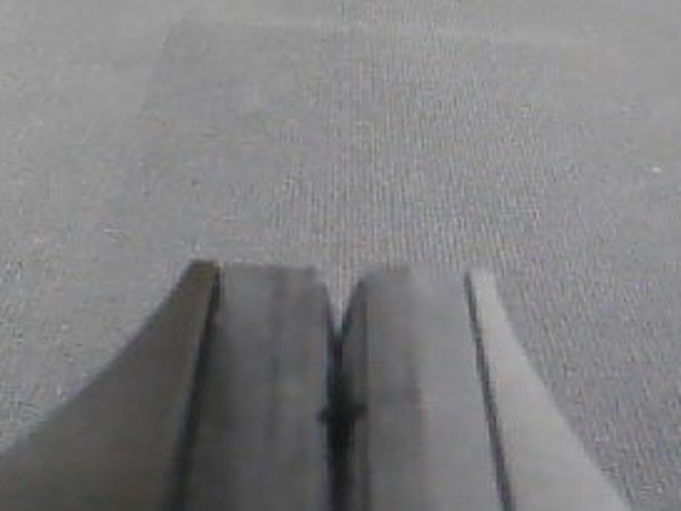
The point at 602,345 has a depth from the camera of 0.383 m.
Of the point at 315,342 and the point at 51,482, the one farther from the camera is the point at 315,342.
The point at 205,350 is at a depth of 0.101 m.
